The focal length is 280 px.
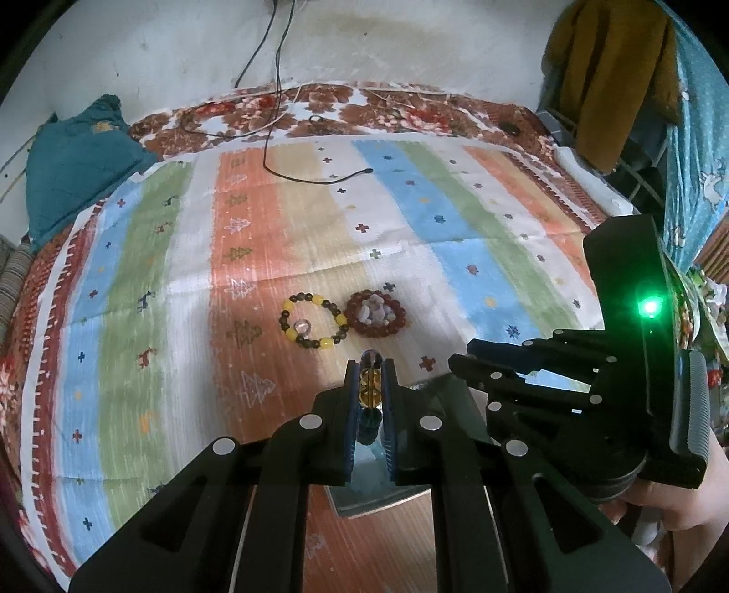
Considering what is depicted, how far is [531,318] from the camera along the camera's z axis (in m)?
0.374

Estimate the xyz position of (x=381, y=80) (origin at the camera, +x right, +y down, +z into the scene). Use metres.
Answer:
(0.045, -0.806, 0.790)

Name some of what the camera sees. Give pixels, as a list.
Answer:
- black cable (317, 182)
- mustard garment (611, 69)
- teal cloth (78, 155)
- multicolour glass-bead bracelet (370, 388)

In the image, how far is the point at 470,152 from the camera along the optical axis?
27.61 inches

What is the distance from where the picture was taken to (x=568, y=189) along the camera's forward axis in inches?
28.78

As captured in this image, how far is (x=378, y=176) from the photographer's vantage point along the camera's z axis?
52.7cm

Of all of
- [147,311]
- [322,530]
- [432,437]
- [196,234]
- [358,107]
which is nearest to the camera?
[432,437]

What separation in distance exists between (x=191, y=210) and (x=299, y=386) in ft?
1.199

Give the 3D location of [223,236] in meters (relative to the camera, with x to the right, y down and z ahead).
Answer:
(-0.222, -0.098, 0.378)

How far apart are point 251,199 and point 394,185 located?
27.1cm

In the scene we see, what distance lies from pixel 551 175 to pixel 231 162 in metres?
0.990

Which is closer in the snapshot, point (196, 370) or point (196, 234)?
point (196, 370)

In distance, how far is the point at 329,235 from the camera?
0.408m

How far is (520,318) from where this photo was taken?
370mm

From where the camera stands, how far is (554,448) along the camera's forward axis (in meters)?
0.081

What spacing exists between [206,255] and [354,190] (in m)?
0.281

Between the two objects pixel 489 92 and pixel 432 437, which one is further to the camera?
pixel 489 92

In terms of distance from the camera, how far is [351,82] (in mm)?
758
